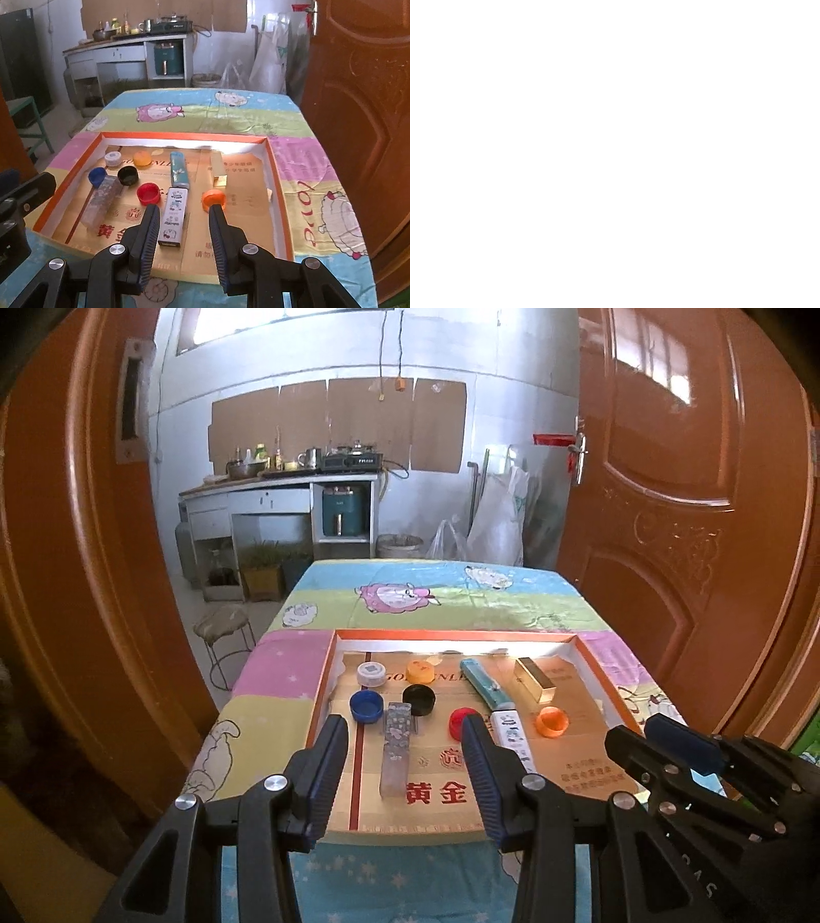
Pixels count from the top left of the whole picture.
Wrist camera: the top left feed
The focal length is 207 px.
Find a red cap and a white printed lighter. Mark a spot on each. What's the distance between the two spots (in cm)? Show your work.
Red cap: pixel (149, 193), depth ~ 27.1 cm
White printed lighter: pixel (173, 217), depth ~ 23.2 cm
Offset across the image ~ 4.1 cm
Depth offset = 27.1 - 23.2 = 3.9 cm
Distance = sqrt(offset across the image**2 + depth offset**2) = sqrt(4.1**2 + 3.9**2) = 5.7 cm
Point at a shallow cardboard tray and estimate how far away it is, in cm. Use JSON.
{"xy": [275, 183], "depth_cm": 25.5}
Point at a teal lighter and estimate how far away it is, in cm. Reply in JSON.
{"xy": [180, 173], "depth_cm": 28.6}
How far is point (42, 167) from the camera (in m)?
1.377
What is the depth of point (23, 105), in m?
1.123
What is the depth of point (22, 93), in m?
1.849
